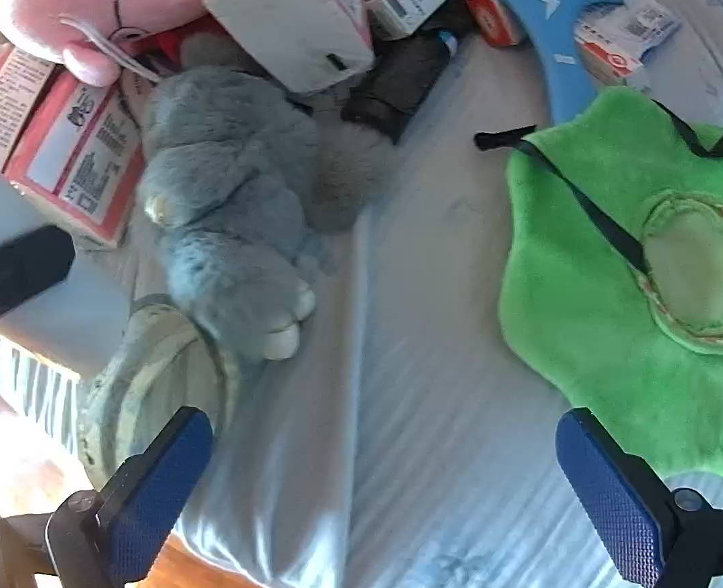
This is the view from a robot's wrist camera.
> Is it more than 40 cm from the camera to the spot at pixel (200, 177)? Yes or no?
No.
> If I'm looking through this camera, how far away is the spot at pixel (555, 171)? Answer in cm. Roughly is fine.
Maybe 17 cm.
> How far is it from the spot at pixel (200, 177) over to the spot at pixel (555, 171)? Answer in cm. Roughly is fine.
It's about 15 cm.
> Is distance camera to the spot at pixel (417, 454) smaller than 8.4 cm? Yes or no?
No.
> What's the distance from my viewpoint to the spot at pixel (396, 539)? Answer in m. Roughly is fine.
The depth is 0.16 m.
